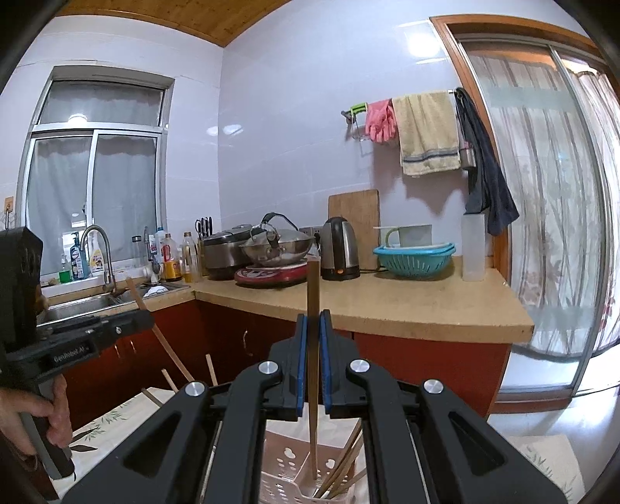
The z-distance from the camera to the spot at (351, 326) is 51.1 cm.
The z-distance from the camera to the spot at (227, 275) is 107.1 cm.
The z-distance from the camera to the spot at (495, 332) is 33.3 cm.
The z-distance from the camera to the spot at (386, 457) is 4.0 cm.
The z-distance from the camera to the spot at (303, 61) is 109.3 cm.
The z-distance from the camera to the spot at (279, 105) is 123.3 cm.
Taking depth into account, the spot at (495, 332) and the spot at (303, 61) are 162.4 cm apart.
